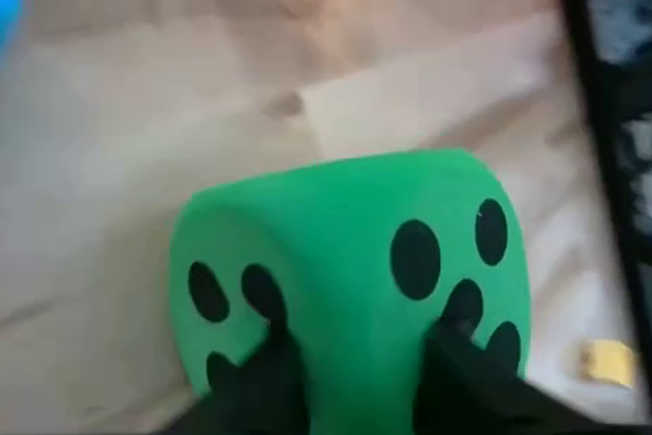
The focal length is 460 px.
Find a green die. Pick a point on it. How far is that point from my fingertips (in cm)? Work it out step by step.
Where the fingertips would meet: pixel (351, 338), depth ≈ 11.0 cm
Green die: pixel (353, 247), depth ≈ 8.3 cm
Ahead = object depth - fingertip depth = 8.3 - 11.0 = -2.7 cm
Right of the fingertips ≈ -0.2 cm
Down from the fingertips ≈ -2.1 cm
Distance = √(ahead² + right² + down²) = √((-2.7)² + (-0.2)² + (-2.1)²) = 3.4 cm
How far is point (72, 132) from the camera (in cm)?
12.6
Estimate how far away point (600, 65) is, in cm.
38.3
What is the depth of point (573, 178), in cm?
36.5
